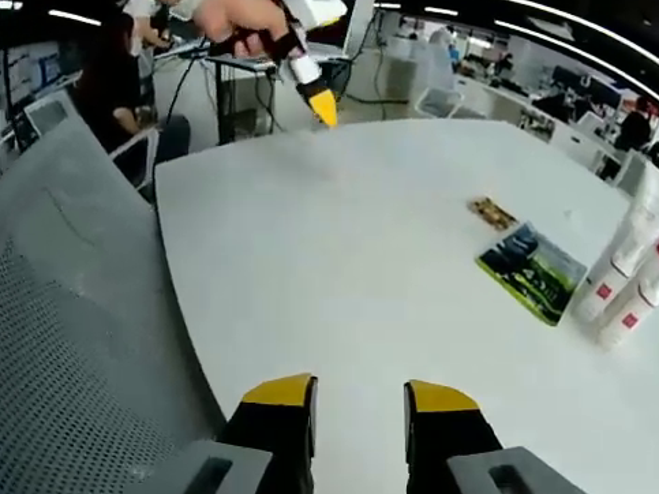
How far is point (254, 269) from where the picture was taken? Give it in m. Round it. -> 0.25 metres
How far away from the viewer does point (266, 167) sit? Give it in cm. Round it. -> 39 centimetres
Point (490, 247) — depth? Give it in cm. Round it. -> 30 centimetres
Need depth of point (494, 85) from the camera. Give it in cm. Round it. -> 205 centimetres
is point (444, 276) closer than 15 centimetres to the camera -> no
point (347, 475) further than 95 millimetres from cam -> yes
